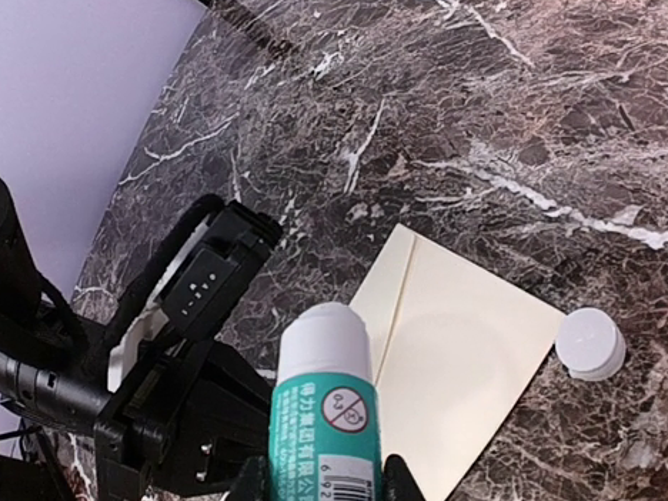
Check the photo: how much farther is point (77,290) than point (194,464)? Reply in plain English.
Roughly 16.0 inches farther from the camera.
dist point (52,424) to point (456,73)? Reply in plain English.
Approximately 11.8 inches.
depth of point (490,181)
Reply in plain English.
The camera is 9.2 inches from point (490,181).
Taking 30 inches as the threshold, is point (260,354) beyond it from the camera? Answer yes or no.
no
